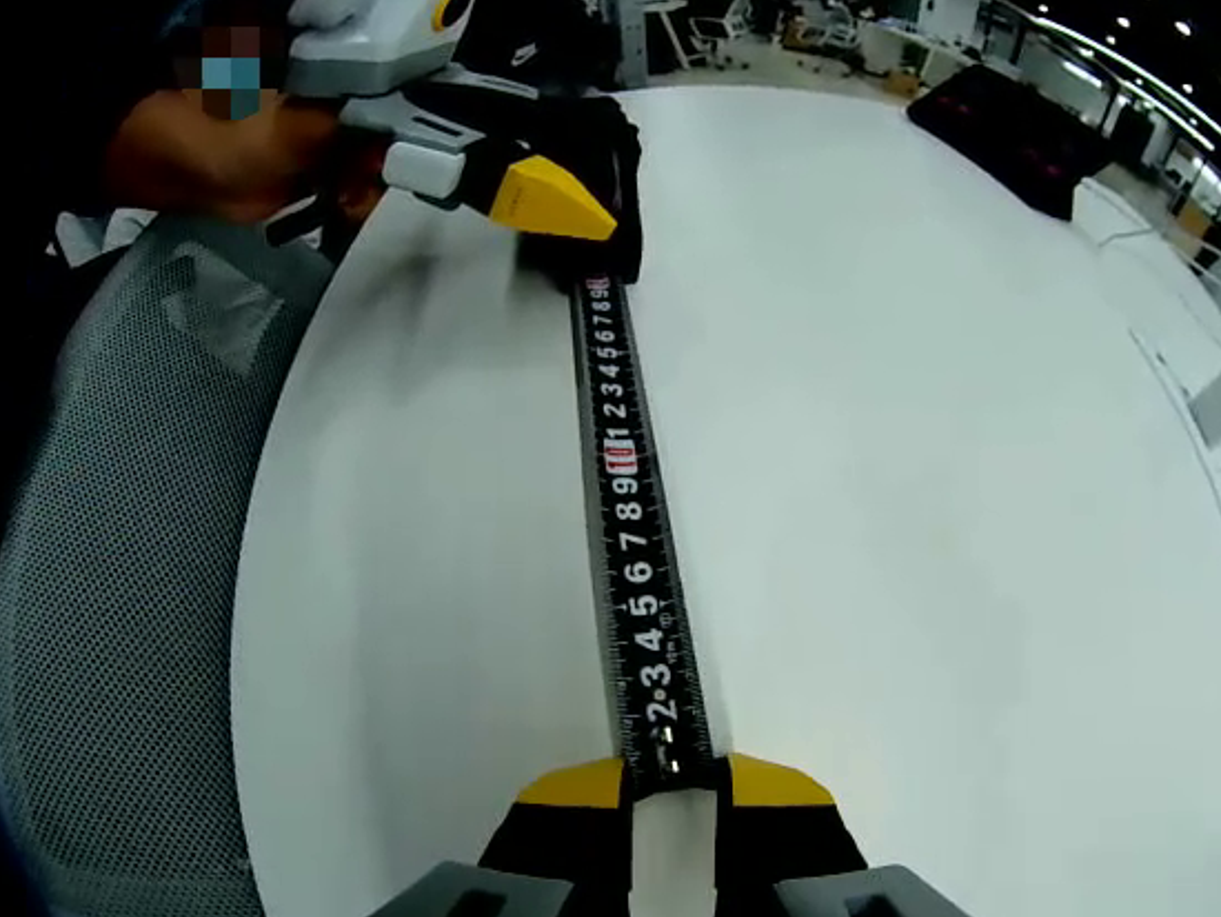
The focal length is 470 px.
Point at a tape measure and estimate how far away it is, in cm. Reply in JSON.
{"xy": [653, 680], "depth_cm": 11.4}
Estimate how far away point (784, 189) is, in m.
0.24
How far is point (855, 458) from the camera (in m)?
0.16
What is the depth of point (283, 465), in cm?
17.6
